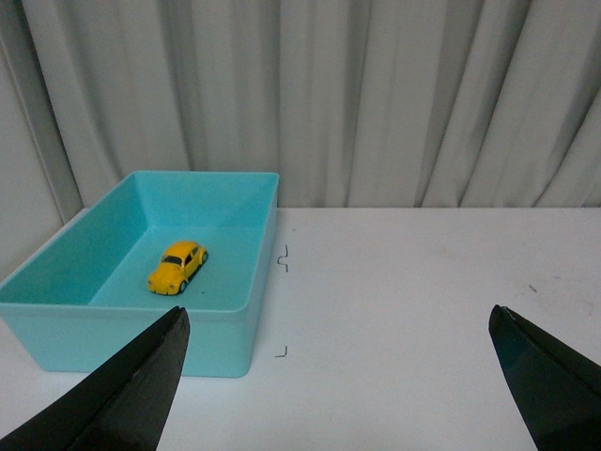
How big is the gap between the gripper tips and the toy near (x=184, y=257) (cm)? approx. 41.5 centimeters
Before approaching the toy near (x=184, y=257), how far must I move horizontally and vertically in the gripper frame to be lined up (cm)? left: 15.8 centimeters and down: 20.4 centimeters
